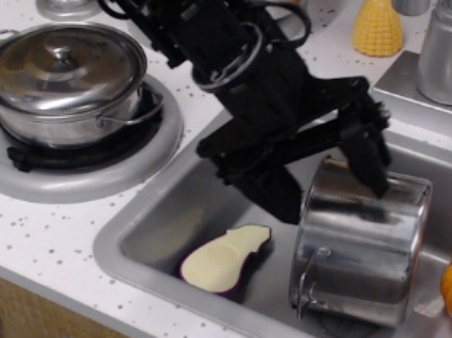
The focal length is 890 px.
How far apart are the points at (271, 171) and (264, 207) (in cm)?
2.0
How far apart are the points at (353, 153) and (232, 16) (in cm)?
9.2
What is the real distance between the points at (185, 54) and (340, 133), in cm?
8.5
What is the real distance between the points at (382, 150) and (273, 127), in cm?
6.7
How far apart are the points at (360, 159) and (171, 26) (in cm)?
11.6
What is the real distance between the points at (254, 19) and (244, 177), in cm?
8.2
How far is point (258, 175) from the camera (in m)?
0.465
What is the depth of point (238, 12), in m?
0.409
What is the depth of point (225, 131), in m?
0.464
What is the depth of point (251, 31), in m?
0.417
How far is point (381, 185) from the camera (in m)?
0.459
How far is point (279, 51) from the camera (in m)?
0.435
